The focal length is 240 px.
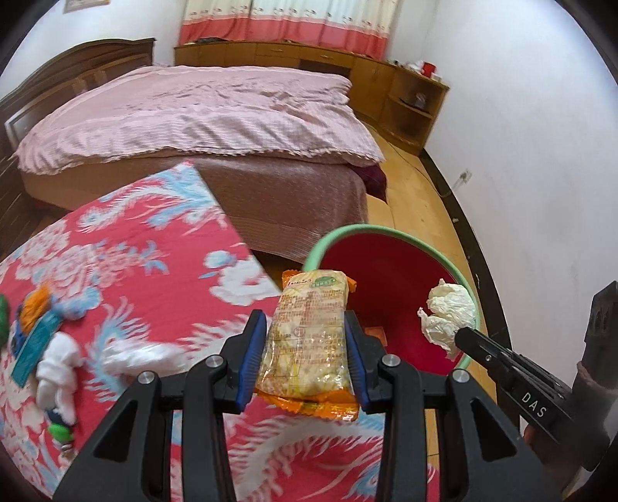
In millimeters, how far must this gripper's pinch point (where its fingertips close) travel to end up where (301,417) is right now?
91

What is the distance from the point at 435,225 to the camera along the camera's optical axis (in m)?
1.31

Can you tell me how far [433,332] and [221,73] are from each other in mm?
1916

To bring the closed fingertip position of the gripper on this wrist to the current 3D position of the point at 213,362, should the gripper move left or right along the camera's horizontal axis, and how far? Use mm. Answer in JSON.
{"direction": "left", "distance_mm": 33}

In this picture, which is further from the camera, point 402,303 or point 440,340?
point 402,303

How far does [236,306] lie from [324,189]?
1.533 feet

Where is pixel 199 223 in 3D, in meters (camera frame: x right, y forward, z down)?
(-0.127, 0.262, -0.038)

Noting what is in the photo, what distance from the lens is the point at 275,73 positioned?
1307mm

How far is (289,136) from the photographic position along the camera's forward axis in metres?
0.57

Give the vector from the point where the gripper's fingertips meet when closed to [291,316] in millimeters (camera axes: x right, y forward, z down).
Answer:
(-7, -12, -4)

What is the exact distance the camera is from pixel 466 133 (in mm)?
1246

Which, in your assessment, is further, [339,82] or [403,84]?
[403,84]

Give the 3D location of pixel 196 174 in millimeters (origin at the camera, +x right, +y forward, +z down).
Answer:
(-169, 326, -126)

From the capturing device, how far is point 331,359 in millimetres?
95

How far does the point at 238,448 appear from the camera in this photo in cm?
12.7

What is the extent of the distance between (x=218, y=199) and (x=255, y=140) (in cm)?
19.6

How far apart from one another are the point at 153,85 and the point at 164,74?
43.7 cm

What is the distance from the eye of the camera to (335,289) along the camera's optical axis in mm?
133

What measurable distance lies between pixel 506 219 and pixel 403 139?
57.77 inches

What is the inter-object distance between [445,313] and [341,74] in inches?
113.16

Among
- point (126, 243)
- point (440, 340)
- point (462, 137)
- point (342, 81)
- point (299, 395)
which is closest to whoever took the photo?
point (299, 395)

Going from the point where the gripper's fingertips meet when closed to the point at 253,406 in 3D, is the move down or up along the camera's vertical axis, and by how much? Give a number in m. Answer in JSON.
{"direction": "down", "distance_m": 0.080}

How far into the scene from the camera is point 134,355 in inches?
5.10

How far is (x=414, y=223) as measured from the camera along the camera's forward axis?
50.47 inches

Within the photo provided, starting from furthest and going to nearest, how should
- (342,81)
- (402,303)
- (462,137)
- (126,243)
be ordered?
(342,81) > (462,137) > (402,303) > (126,243)

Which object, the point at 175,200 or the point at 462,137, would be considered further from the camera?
the point at 462,137

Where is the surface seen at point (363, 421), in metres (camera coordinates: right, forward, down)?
(0.046, 0.152, 0.133)
